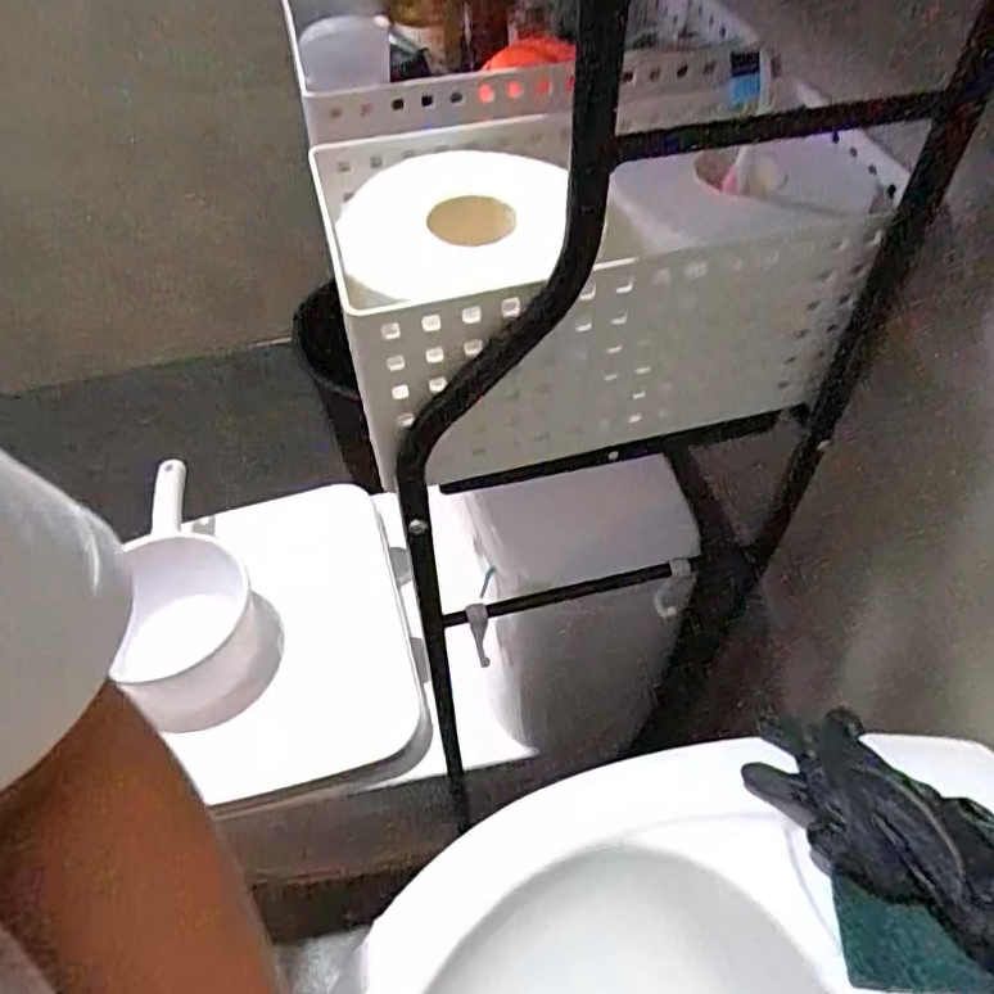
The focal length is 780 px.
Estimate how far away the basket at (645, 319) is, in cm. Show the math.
Endpoints: (337, 293), (905, 180)
Actual size ≈ 32.4 cm
Size in the image = sqrt((905 - 337)^2 + (293 - 180)^2) = 579 px
Distance from the camera = focal length * actual size / size in the image = 780 * 32.4 / 579 = 43.6 cm
